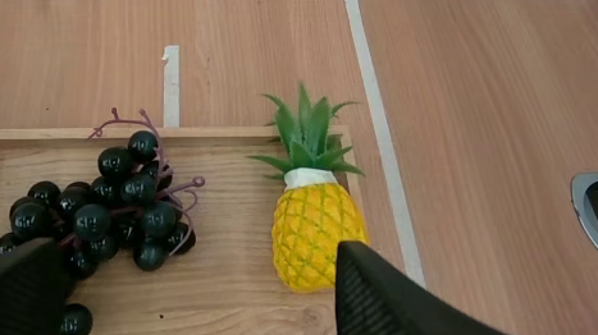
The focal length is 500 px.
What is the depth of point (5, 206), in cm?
32.9
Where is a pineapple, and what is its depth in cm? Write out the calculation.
Location: (318, 216)
Opposite edges: (297, 116), (328, 286)
Size in the image = sqrt((328 - 297)^2 + (286 - 116)^2) = 173 px
Physical size: about 10.5 cm
Depth = focal length * physical size / size in the image = 500 * 10.5 / 173 = 30.3 cm
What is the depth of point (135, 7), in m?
0.433
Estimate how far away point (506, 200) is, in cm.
36.9
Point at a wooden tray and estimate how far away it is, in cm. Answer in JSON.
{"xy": [215, 312], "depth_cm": 30.7}
